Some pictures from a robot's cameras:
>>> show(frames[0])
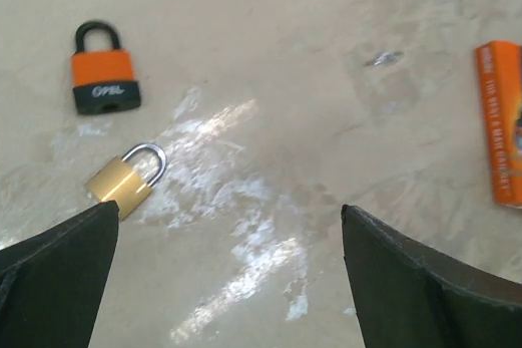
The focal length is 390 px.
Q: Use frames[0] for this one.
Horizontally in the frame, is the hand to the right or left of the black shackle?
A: right
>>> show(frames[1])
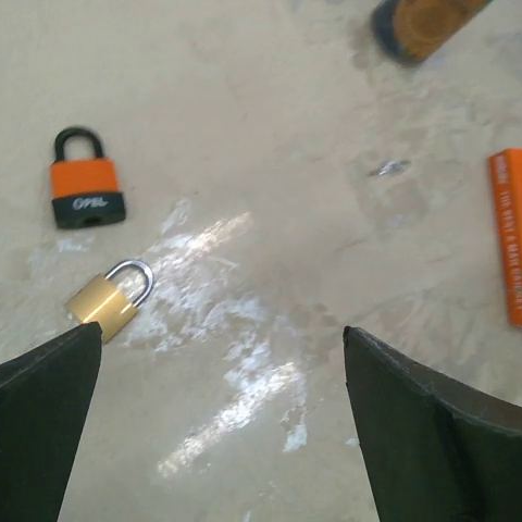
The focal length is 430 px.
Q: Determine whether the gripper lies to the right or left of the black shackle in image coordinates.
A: right
